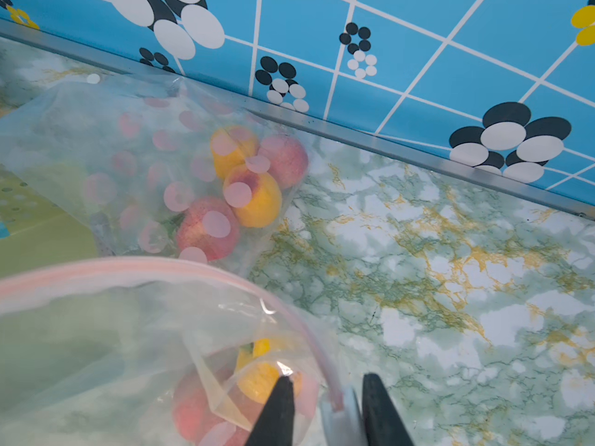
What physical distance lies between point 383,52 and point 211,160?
232mm

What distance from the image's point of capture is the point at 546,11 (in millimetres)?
273

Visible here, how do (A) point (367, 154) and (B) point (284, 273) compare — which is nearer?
(B) point (284, 273)

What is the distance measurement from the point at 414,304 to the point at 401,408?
0.113 meters

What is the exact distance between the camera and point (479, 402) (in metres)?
0.364

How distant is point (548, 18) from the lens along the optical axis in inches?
10.93

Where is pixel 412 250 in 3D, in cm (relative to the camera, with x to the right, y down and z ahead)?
(15.9, 3.5, 41.5)

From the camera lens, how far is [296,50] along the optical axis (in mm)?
390

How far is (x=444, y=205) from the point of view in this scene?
17.38 inches

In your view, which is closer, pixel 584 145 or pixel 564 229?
pixel 584 145

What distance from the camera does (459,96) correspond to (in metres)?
0.382

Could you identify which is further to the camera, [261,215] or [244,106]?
[244,106]

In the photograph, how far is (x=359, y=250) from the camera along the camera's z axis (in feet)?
1.338

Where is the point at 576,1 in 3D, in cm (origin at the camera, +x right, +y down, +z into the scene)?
(25.2, -18.7, 25.9)

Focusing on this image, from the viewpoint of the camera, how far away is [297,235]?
0.406 metres

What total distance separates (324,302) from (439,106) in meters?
0.287

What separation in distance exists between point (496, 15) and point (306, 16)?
19.6 cm
